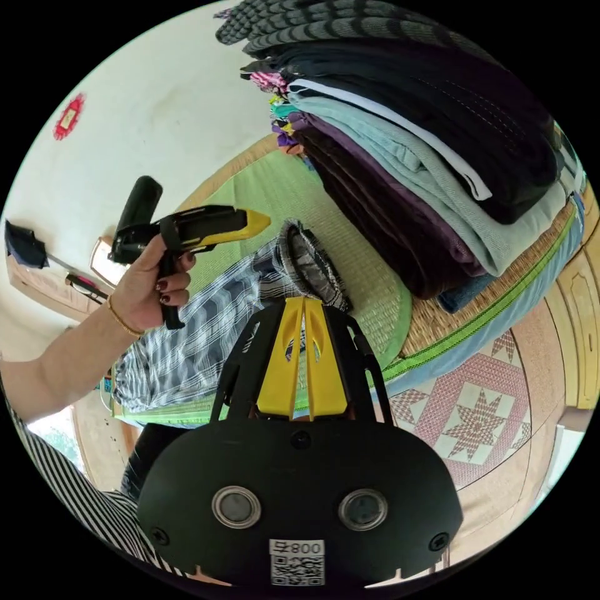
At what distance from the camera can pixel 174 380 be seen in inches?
12.16

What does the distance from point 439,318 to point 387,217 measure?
12.6 centimetres

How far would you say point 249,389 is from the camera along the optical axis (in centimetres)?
6.4

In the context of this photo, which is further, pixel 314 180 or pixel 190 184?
pixel 190 184

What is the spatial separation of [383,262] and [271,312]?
0.583 ft

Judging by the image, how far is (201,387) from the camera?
0.271 metres

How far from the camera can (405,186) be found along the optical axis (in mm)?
132

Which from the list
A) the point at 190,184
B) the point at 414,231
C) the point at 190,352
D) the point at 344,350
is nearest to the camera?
the point at 344,350

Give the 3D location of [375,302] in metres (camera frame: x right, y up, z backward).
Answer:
(0.087, 0.003, -0.204)

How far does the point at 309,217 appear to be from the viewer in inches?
11.69

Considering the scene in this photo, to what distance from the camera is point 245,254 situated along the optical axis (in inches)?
13.09

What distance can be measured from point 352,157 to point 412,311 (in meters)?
0.215

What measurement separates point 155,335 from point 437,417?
105.8 centimetres

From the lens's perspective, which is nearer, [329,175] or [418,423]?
[329,175]

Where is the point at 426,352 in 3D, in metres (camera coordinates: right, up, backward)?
(0.135, -0.052, -0.163)

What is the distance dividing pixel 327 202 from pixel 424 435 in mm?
891

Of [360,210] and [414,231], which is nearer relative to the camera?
[414,231]

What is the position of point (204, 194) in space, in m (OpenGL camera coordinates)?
(-0.433, 0.480, -0.606)

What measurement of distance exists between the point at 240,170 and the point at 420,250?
2.275 ft

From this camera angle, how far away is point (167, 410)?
0.989 ft

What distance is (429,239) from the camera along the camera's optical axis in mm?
130

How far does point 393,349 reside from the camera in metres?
0.178

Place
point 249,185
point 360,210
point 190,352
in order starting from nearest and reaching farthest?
point 360,210 < point 190,352 < point 249,185
